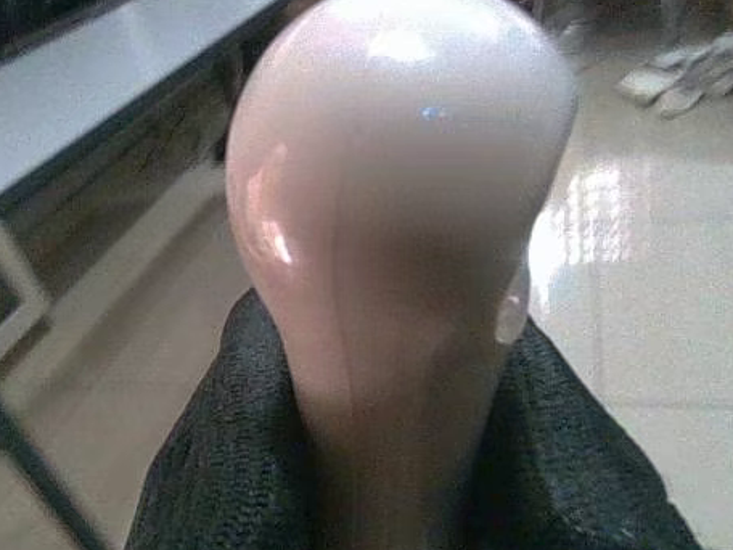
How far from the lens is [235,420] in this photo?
6.4 cm

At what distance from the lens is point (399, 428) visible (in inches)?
2.40

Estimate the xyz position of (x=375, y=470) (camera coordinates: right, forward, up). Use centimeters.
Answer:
(0.1, 6.4, -1.9)

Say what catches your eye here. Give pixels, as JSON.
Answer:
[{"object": "pink broom handle", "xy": [394, 232]}]

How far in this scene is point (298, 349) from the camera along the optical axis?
0.061m

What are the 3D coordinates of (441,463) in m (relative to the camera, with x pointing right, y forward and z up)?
(0.007, 0.066, -0.019)

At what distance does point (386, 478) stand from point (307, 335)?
0.057 feet

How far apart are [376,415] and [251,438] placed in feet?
0.041

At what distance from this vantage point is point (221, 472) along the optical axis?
6.0cm

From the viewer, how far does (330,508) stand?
6.9 centimetres

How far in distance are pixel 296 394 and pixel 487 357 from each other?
0.74 inches

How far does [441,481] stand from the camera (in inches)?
2.68

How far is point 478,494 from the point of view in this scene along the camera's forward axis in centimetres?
7.4

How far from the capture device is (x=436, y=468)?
6.6 cm
